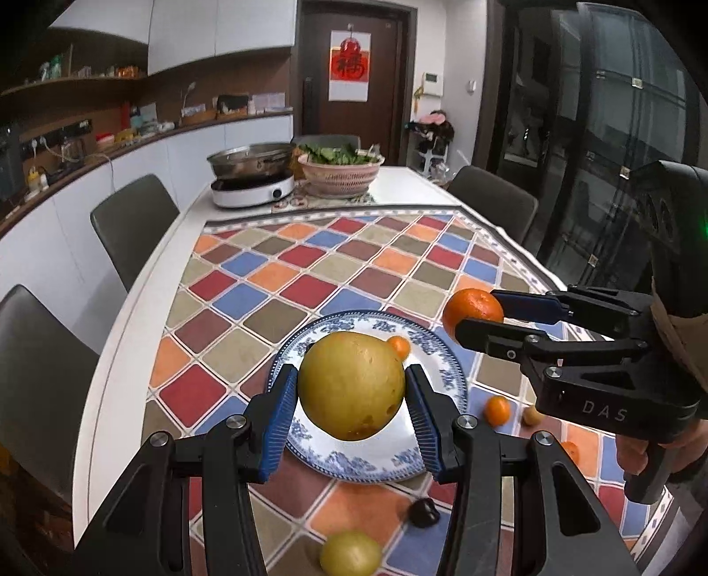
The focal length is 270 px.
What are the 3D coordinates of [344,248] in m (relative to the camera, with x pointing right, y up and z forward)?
(-0.012, 0.099, 0.509)

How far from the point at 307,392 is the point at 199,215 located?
72.8cm

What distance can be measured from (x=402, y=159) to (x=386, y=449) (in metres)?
2.34

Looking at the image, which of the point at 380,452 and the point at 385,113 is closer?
the point at 380,452

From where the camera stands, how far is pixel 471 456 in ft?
0.19

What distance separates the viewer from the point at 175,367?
11.28 inches

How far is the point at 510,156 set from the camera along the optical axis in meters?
1.67

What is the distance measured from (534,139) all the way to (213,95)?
284.7 centimetres

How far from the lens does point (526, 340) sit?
106mm

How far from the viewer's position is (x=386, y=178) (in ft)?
3.05

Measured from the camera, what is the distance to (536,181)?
125.9cm

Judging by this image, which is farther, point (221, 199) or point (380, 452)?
point (221, 199)

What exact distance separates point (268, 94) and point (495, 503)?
2.18 metres

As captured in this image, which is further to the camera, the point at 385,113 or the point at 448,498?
the point at 385,113

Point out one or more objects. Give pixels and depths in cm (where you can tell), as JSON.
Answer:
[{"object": "blue-and-white plate", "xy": [436, 355], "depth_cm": 31.1}, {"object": "checkered cloth", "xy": [336, 266], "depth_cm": 46.4}, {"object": "small kumquat", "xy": [399, 346]}, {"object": "dark fruit", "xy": [424, 512], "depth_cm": 16.6}, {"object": "yellow fruit", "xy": [351, 554]}, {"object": "hotpot cooker", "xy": [252, 182], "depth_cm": 64.1}]

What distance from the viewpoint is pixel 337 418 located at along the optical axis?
0.10 meters

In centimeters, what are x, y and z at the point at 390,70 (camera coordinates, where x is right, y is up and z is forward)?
(33.0, 194.9, 167.4)

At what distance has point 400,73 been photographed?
1.67 meters
